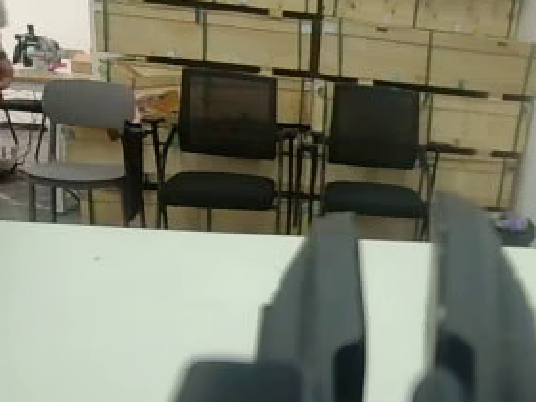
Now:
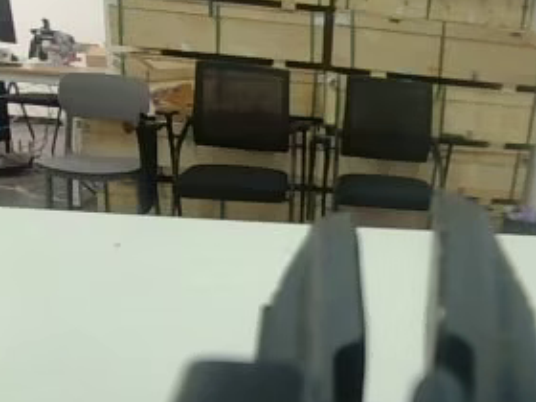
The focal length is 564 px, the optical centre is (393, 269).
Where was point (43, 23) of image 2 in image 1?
[27, 29]
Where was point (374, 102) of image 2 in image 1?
[361, 110]
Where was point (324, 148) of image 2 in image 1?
[311, 155]
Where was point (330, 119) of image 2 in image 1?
[317, 127]
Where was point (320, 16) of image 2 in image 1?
[308, 24]
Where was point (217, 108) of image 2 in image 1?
[203, 115]
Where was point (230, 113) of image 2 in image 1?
[217, 121]
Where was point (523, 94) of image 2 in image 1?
[509, 103]
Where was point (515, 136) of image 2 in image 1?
[502, 144]
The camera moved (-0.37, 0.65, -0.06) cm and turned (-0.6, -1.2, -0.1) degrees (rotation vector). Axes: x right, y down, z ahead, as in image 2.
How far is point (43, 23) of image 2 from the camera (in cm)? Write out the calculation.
In image 1: (27, 29)
Lens distortion: small
With the camera's turn undone = (27, 29) rotated by (0.6, 1.2, 0.1) degrees = (42, 25)
Parallax in y = 25 - 23 = 2 px, too small to triangulate
Depth by eye ≈ 383.2 cm
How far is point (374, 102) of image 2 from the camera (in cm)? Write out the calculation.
In image 1: (361, 110)
Lens distortion: small
With the camera's turn undone = (361, 110) rotated by (0.6, 1.2, 0.1) degrees = (373, 104)
Parallax in y = 104 - 102 = 2 px, too small to triangulate
Depth by eye ≈ 260.7 cm
